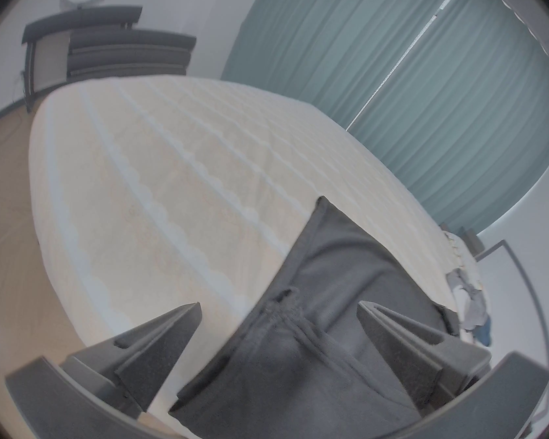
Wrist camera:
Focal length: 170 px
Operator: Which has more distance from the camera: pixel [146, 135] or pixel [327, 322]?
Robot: pixel [146, 135]
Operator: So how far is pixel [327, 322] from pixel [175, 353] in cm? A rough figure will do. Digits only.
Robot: 13
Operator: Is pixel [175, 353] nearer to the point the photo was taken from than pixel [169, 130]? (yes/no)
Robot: yes
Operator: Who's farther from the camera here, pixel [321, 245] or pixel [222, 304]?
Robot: pixel [321, 245]
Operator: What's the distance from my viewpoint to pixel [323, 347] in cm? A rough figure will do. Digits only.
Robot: 12
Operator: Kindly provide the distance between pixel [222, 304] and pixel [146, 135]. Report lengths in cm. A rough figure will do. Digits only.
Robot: 23
